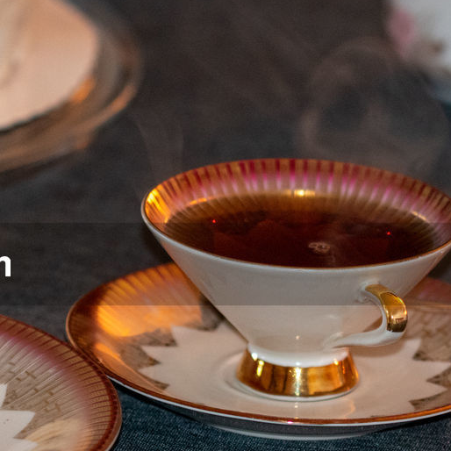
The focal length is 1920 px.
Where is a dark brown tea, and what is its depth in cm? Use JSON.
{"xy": [302, 232], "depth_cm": 62.2}
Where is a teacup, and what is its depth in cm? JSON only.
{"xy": [304, 261], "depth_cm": 60.3}
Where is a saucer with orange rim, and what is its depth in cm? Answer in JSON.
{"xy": [207, 354], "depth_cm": 65.0}
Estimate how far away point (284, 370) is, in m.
0.625
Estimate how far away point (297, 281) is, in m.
0.583
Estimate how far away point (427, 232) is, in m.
0.613
